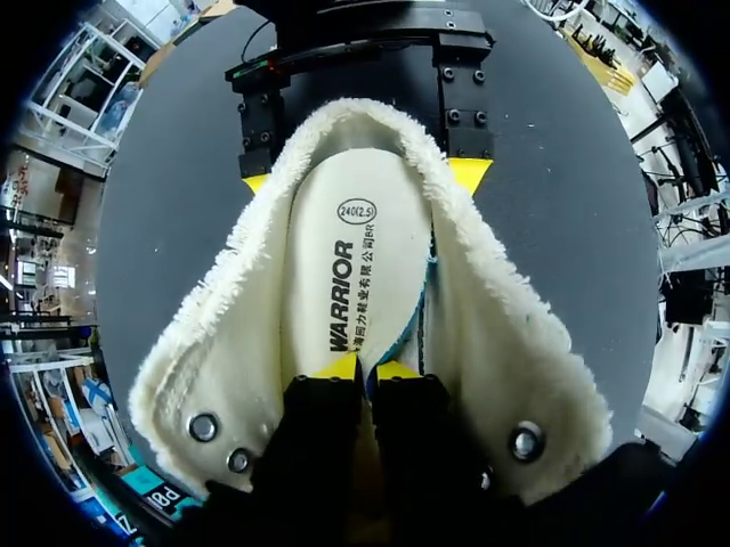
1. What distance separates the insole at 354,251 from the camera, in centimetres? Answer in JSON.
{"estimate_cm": 10.4}
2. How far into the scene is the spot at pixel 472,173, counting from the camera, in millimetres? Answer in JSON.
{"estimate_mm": 92}
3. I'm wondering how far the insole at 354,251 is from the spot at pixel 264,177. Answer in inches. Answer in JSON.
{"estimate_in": 2.3}
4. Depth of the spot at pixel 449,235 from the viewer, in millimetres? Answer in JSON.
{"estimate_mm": 80}
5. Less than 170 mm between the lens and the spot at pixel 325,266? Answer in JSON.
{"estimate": true}
